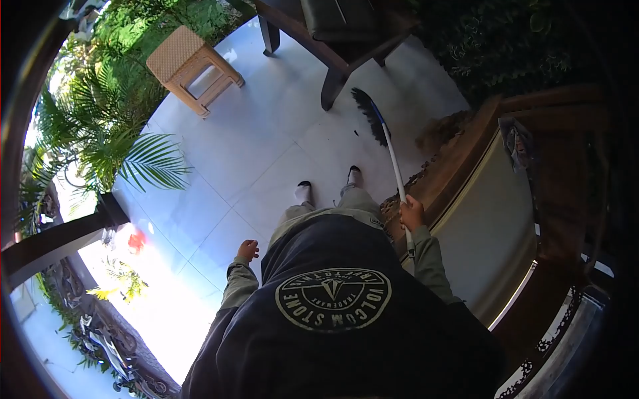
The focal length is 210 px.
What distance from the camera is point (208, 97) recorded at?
3.345ft

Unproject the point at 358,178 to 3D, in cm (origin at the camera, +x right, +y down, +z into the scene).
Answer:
(32.0, -17.0, 133.1)

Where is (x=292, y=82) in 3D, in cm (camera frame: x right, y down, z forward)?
(-13.0, -85.1, 124.5)

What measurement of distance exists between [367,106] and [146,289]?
2.797 meters

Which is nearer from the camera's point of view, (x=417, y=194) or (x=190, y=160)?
(x=417, y=194)

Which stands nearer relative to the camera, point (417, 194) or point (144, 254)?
point (417, 194)

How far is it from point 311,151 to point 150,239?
1.596 meters

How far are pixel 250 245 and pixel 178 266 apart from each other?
4.270 ft

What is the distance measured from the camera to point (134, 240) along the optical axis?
1.265 meters

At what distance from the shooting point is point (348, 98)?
1191mm

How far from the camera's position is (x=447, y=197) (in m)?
0.703

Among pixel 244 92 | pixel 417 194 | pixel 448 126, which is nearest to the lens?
pixel 417 194

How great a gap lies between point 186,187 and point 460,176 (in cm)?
164.9

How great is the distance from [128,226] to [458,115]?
9.306 ft

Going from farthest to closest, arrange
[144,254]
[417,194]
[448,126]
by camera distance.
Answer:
[144,254] → [448,126] → [417,194]

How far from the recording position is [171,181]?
1.187 meters

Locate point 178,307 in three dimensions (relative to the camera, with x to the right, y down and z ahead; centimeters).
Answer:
(-141.5, 109.9, 163.6)

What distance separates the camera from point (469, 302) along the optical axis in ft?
2.313

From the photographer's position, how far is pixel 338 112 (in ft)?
4.163

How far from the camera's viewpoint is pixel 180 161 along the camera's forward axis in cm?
126.0

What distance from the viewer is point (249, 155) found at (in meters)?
1.296

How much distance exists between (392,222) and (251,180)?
921 millimetres
